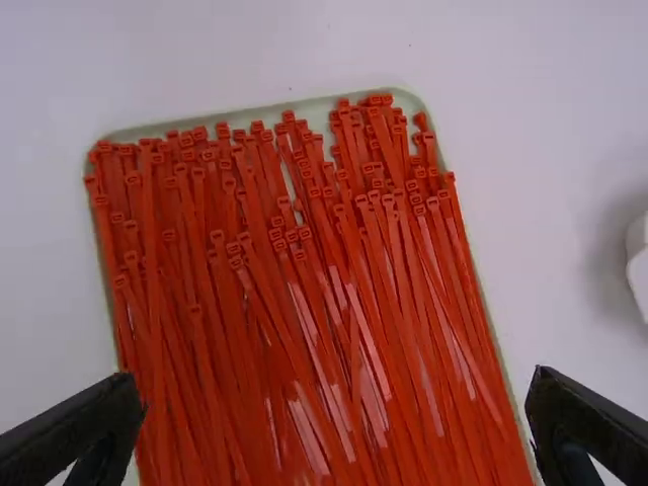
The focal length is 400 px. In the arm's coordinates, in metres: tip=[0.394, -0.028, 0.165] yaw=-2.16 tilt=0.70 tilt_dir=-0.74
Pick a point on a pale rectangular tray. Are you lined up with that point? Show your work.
Pale rectangular tray: pixel (324, 105)
Going straight down, the gripper lands at: (301, 357)
Error right in the image ≈ 0.016 m
Error up in the image ≈ 0.192 m
Image right, in the arm's axes = (cos(yaw), sin(yaw)) = (cos(-2.16), sin(-2.16)) = (-0.556, -0.831)
Image up, in the arm's axes = (-sin(yaw), cos(yaw)) = (0.831, -0.556)
Move = error right × image right + error up × image up = 0.016 × (-0.556, -0.831) + 0.192 × (0.831, -0.556) = (0.151, -0.120) m
Target = tip + move = (0.394, -0.028) + (0.151, -0.120) = (0.545, -0.148) m
Length of the move = √(0.151² + (-0.120)²) = 0.193 m
Lined up (within 0.02 m)? 0.193 ≥ 0.02, so no
